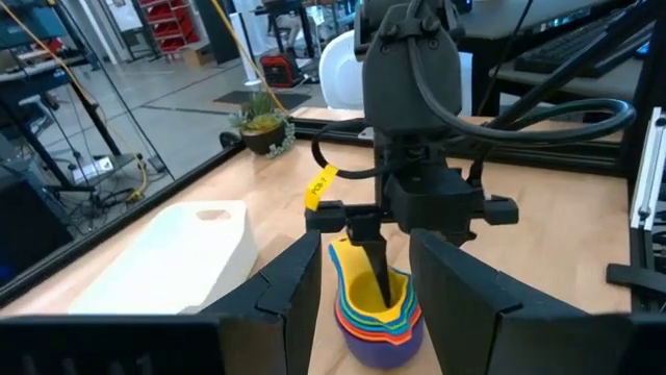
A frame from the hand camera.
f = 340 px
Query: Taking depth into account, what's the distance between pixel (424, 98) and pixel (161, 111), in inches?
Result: Around 187.8 inches
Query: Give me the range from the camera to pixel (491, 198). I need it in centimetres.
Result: Around 28.5 centimetres
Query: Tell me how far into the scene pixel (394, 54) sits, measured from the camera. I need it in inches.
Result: Around 7.9 inches
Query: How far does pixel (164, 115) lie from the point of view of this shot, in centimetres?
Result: Around 414.0 centimetres
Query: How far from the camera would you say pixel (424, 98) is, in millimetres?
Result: Around 197 millimetres
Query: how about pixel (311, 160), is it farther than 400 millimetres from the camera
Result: Yes
